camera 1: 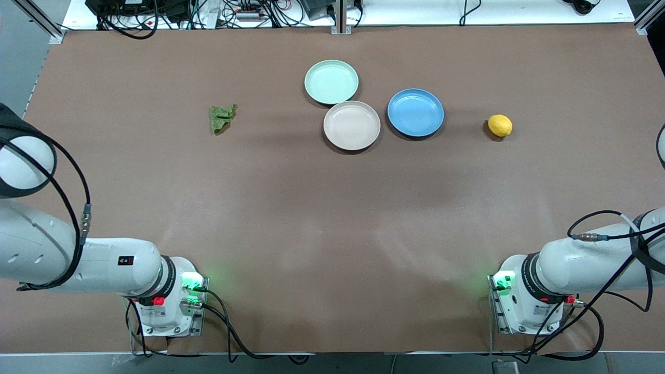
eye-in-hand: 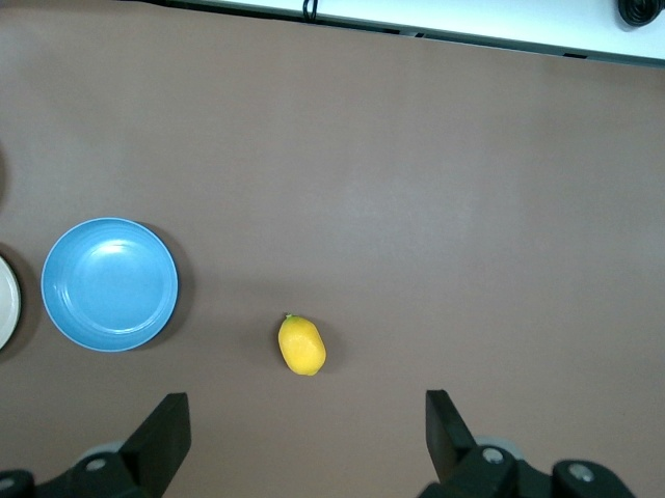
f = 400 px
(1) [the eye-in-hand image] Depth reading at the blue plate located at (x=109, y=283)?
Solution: Along the camera's viewing axis, the blue plate located at (x=109, y=283) is 59.9 centimeters out.
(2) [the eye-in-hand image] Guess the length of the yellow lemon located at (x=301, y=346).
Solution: Lengthwise, the yellow lemon located at (x=301, y=346) comes in at around 9.8 centimeters.
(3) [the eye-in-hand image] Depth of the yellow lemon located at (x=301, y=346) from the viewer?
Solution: The camera depth at the yellow lemon located at (x=301, y=346) is 55.5 centimeters.
